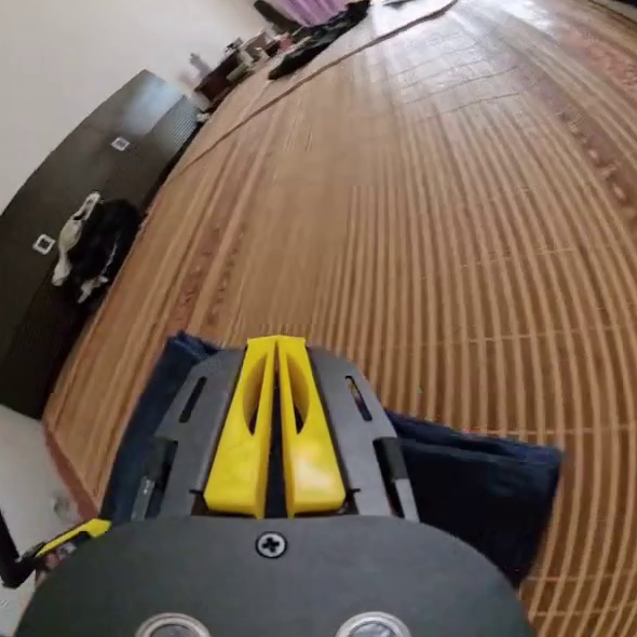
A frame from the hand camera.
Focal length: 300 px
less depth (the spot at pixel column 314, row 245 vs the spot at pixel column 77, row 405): The spot at pixel column 314, row 245
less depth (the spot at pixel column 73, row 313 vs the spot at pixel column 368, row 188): The spot at pixel column 368, row 188
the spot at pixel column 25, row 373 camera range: 91.2 cm
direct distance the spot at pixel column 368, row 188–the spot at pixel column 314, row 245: 9.4 cm
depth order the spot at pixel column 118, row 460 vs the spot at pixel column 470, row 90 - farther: The spot at pixel column 118, row 460
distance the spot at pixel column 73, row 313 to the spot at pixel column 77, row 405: 73.8 cm
